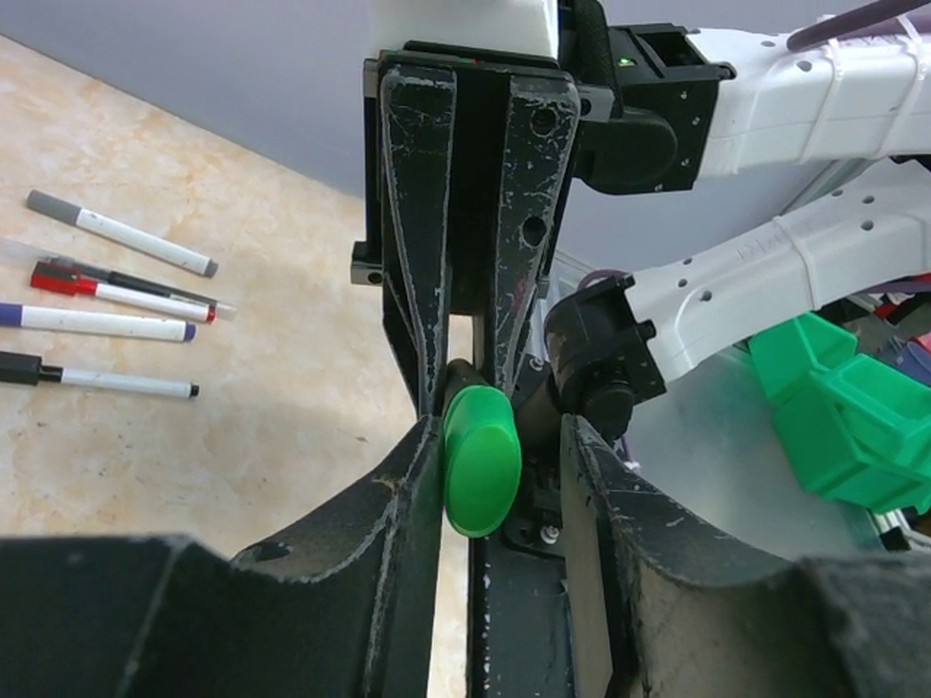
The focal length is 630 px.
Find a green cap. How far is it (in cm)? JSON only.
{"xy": [480, 432], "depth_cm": 12.9}
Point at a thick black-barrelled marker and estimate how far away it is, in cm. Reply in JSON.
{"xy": [13, 367], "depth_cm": 33.2}
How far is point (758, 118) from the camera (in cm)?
29.5
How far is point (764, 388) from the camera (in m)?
0.804
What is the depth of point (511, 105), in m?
0.182
